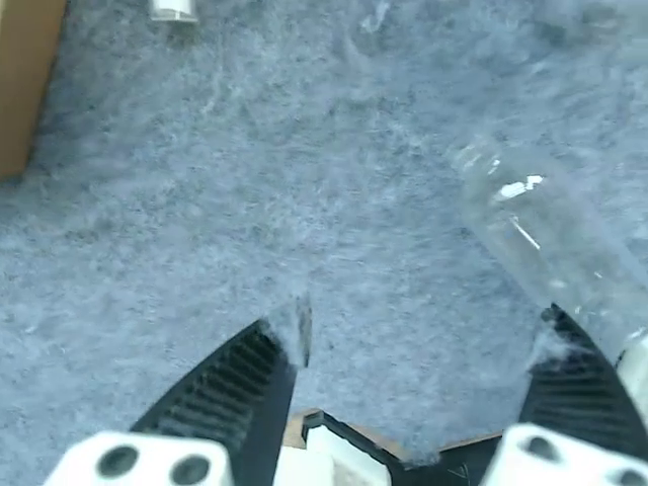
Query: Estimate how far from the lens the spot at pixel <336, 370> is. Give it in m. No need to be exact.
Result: Depth: 0.24 meters.
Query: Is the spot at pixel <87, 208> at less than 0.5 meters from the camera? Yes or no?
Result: yes
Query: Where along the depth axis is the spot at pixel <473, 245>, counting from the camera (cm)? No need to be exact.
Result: Somewhere near 22 centimeters.
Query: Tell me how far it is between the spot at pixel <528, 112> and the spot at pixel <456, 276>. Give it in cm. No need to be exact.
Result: My estimate is 8 centimeters.
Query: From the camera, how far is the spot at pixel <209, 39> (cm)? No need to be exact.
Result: 19 centimeters.
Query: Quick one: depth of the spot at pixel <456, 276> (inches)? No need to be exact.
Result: It's roughly 9 inches from the lens.
